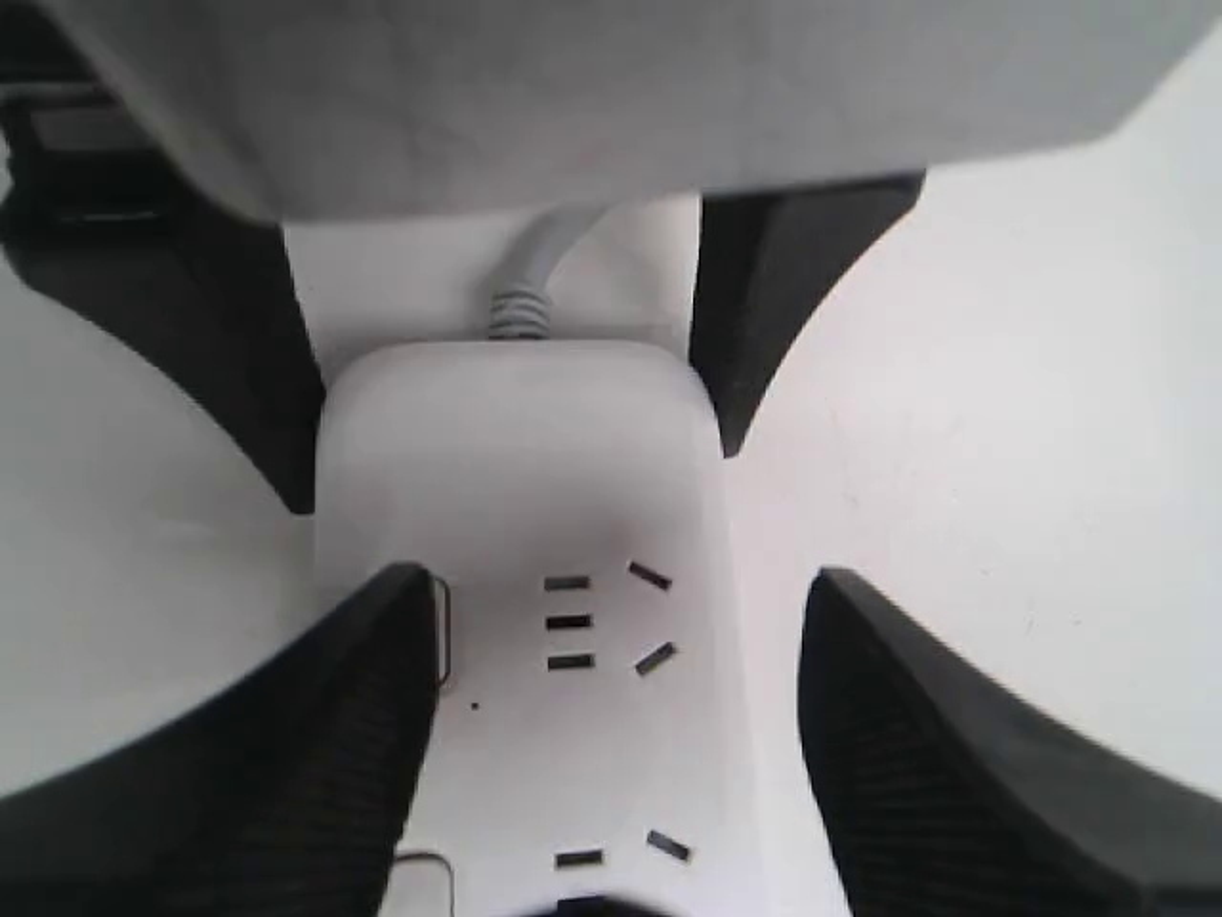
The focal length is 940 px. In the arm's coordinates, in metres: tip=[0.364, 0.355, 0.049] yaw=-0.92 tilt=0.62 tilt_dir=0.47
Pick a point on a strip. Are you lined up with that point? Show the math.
Strip: pixel (575, 497)
Where the gripper would land if lowered straight down: (589, 677)
Error right in the picture ≈ -0.002 m
Error up in the picture ≈ 0.028 m
Picture right, in the arm's axes = (cos(yaw), sin(yaw)) = (cos(-0.92), sin(-0.92)) = (0.606, -0.796)
Picture up, in the arm's axes = (-sin(yaw), cos(yaw)) = (0.796, 0.606)
Move = error right * picture right + error up * picture up = -0.002 * (0.606, -0.796) + 0.028 * (0.796, 0.606) = (0.021, 0.019) m
New position = tip + move = (0.364, 0.355) + (0.021, 0.019) = (0.385, 0.374) m
Length of the move = sqrt(0.021^2 + 0.019^2) = 0.028 m
Lined up (within 0.02 m)? 0.028 >= 0.02, so no
